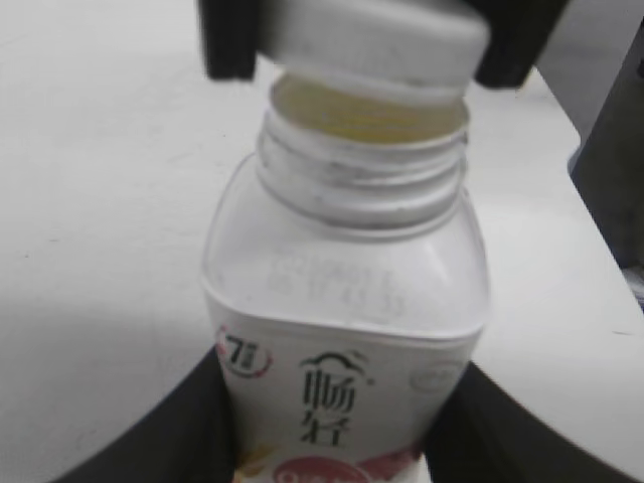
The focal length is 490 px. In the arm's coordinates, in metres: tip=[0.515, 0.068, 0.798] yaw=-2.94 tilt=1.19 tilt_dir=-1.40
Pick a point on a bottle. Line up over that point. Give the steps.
Bottle: pixel (347, 287)
Where the gripper would land: (333, 371)
Error right in the picture ~ -0.001 m
Error up in the picture ~ -0.012 m (measured in the arm's xy plane; from this camera angle, the point appears above the landing spot)
Picture right, in the arm's axes = (cos(yaw), sin(yaw)) = (cos(-2.94), sin(-2.94)) = (-0.980, -0.200)
Picture up, in the arm's axes = (-sin(yaw), cos(yaw)) = (0.200, -0.980)
Move = error right * picture right + error up * picture up = -0.001 * (-0.980, -0.200) + (-0.012) * (0.200, -0.980) = (-0.001, 0.012) m
New position = tip + move = (0.515, 0.068) + (-0.001, 0.012) = (0.514, 0.080) m
Distance to move = sqrt((-0.001)**2 + 0.012**2) = 0.012 m
Lined up before the move (within 0.02 m)? 0.012 < 0.02, so yes
